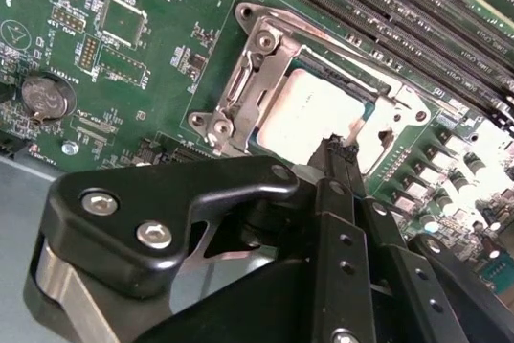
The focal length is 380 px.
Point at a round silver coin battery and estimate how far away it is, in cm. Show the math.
Pixel: (48, 97)
Edges: (24, 108), (68, 83)
Span in pixels = sqrt((68 - 24)^2 + (108 - 83)^2) = 51 px
Real span ≈ 2.4 cm
Depth = focal length * real span / span in pixels = 380 * 2.4 / 51 = 17.9 cm
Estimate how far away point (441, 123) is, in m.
0.188
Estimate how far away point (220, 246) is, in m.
0.104
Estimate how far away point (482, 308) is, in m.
0.096
